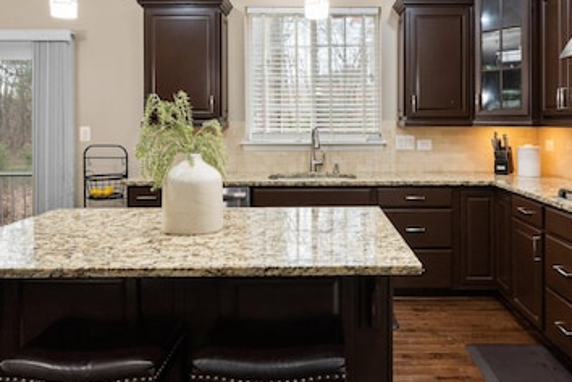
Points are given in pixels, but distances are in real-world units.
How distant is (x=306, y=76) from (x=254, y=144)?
757 mm

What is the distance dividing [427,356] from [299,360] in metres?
1.69

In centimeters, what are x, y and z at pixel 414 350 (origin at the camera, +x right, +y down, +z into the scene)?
(76, 92, 288)

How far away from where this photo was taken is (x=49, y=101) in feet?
13.6

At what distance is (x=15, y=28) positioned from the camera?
165 inches

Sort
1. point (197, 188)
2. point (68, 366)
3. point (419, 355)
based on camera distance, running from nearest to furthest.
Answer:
point (68, 366) < point (197, 188) < point (419, 355)

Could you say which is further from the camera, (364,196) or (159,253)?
(364,196)

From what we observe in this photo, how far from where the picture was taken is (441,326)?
3.21 metres

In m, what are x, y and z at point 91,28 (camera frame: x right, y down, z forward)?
(-1.72, -1.45, 4.16)

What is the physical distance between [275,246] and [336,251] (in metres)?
0.21

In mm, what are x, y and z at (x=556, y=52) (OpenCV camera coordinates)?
(1804, -919, 2955)

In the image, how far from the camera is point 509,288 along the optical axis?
332 centimetres

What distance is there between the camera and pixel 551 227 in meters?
2.62

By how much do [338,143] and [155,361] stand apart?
3.00 meters

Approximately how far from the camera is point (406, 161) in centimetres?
414

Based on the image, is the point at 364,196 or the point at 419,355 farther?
the point at 364,196

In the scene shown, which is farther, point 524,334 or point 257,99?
point 257,99

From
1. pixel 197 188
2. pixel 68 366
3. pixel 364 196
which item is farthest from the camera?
pixel 364 196

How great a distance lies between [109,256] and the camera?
1528 millimetres

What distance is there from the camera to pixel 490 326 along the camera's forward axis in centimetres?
319

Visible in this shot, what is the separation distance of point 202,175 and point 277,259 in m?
0.49

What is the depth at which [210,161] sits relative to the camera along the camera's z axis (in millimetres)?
1811

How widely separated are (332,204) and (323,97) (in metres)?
1.06
